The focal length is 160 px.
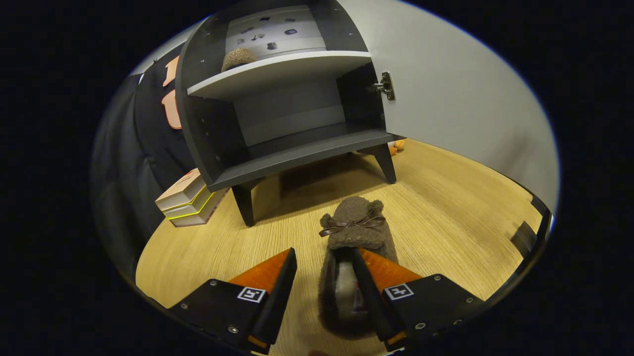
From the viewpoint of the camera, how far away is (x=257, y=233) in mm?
259

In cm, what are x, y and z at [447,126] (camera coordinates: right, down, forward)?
(15.0, -7.9, 13.9)

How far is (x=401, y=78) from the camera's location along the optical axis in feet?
0.535

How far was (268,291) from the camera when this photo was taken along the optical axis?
74 millimetres

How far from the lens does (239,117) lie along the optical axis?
0.369 metres

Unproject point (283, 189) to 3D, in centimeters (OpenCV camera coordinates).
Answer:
(-9.4, 1.4, 38.4)

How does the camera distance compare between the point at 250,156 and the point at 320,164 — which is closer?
the point at 250,156

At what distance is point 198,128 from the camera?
185 millimetres

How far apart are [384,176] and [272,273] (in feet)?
1.011

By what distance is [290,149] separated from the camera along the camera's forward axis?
28.7 cm

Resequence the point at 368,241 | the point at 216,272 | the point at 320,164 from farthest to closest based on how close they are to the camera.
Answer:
the point at 320,164, the point at 216,272, the point at 368,241

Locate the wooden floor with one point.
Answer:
(446,207)

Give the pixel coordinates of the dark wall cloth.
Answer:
[124,163]

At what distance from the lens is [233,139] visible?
324mm

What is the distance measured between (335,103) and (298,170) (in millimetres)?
254

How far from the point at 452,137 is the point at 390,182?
0.182 m

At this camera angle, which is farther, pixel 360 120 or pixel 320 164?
pixel 320 164

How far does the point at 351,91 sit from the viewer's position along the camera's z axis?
33.4cm

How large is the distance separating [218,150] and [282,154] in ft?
0.395
